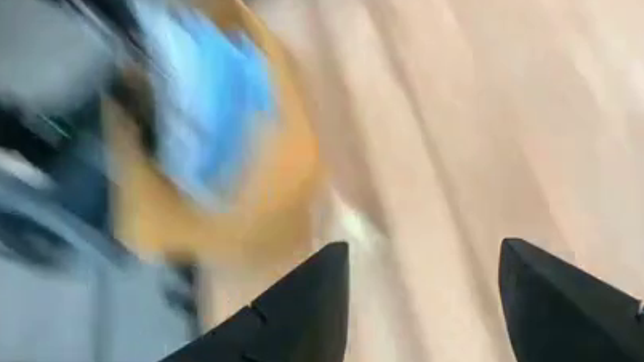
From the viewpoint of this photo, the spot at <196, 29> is 36.8 centimetres away.
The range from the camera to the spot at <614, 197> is 24.1 centimetres.
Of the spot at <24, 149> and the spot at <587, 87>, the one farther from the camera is the spot at <24, 149>.
